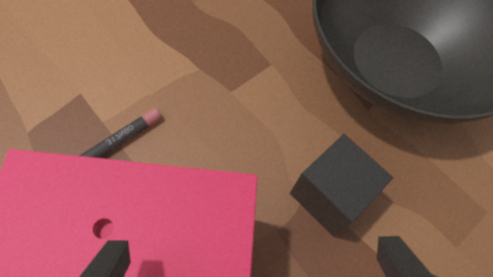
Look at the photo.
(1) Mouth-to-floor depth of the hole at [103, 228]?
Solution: 6mm
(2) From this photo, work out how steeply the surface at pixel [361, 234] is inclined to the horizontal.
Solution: 0°
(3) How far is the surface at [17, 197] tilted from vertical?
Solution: 90°
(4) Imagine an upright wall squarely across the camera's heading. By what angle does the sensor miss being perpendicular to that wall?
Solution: 26°
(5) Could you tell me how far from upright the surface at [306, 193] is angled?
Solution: 0°
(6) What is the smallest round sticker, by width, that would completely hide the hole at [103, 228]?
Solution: 9mm
